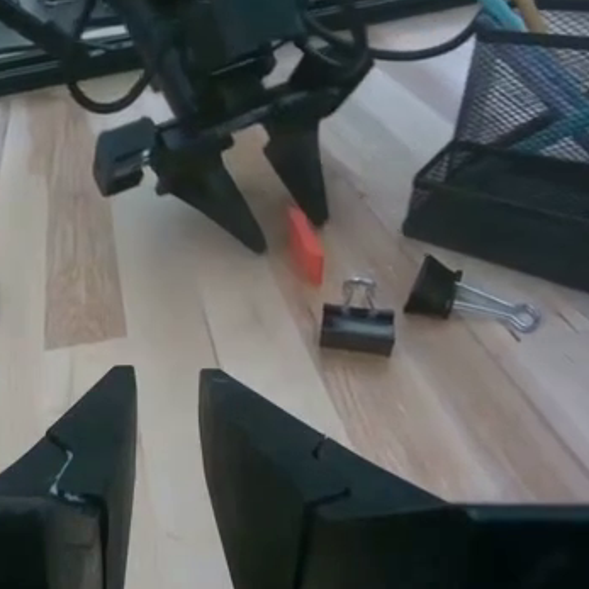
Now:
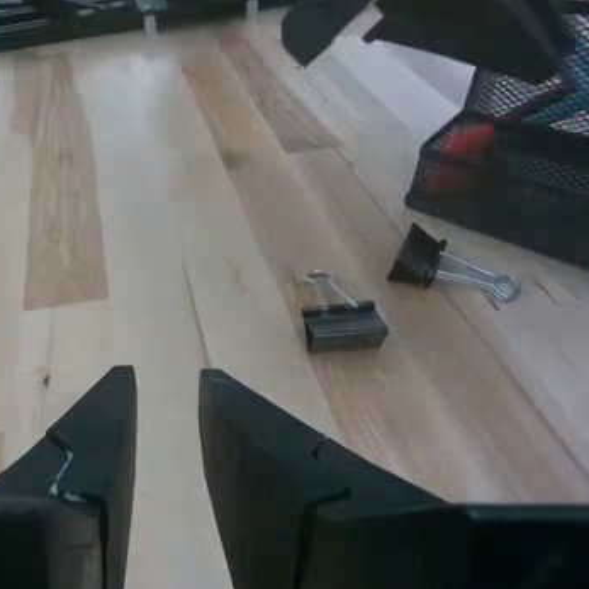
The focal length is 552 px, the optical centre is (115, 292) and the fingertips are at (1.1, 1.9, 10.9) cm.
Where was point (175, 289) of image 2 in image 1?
[193, 325]
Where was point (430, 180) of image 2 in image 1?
[423, 207]
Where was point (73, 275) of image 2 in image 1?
[92, 314]
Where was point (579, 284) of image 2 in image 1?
out of view
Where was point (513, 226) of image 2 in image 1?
[512, 252]
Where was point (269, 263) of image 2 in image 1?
[285, 299]
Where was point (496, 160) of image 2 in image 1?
[489, 186]
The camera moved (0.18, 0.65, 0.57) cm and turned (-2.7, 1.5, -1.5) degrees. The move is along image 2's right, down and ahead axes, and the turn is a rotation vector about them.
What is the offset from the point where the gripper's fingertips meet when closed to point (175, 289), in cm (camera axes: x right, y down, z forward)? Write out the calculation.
In image 1: (193, 325)
Lens distortion: small
Corrected for the turn = (193, 325) rotated by (2.7, -1.5, 1.5) degrees = (178, 301)
Disparity in y = 301 - 289 = 12 px
Pixels from centre = 301 - 292 = 9 px
Depth = (focal length * move down - pixels from centre * move ahead) / disparity = (552 * 0.65 - 9 * 0.57) / 12 = (358.8 - 5.13) / 12 = 353.67 / 12 = 29.5 cm
Right of the camera = (x - centre x) * depth / focal length = (175 - 115) * 29.5 / 552 = 3.2 cm
Down from the camera = (y - centre y) * depth / focal length = (289 - 292) * 29.5 / 552 = -0.2 cm
Offset = (right, down, depth) - fingertips = (3.2, -0.2, 29.5) - (1.1, 1.9, 10.9) = (2.1, -2.1, 18.6) cm
Is that point where the fingertips would close? no
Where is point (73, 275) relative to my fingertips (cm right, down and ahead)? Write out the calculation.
In image 1: (92, 314)
Lens distortion: small
Corrected for the turn = (92, 314) rotated by (2.7, -1.5, 1.5) degrees = (77, 287)
Disparity in y = 287 - 275 = 12 px
Pixels from centre = 287 - 292 = -5 px
Depth = (focal length * move down - pixels from centre * move ahead) / disparity = (552 * 0.65 - (-5) * 0.57) / 12 = (358.8 - (-2.85)) / 12 = 361.65 / 12 = 30.1 cm
Right of the camera = (x - centre x) * depth / focal length = (73 - 115) * 30.1 / 552 = -2.3 cm
Down from the camera = (y - centre y) * depth / focal length = (275 - 292) * 30.1 / 552 = -0.9 cm
Offset = (right, down, depth) - fingertips = (-2.3, -0.9, 30.1) - (1.1, 1.9, 10.9) = (-3.4, -2.8, 19.2) cm
Is that point where the fingertips would close? no
